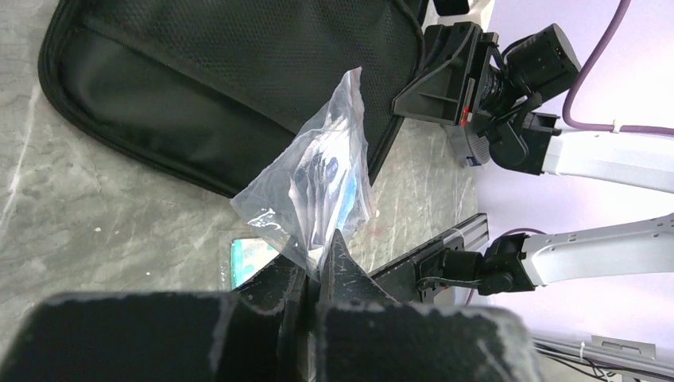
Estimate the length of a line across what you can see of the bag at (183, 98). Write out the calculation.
Physical span ~ 26.2 cm
Opposite edges: (48, 98), (393, 98)
Span in the image = 393 - 48 = 345 px
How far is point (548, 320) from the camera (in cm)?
76.7
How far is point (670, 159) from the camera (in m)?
0.347
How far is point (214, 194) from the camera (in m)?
0.279
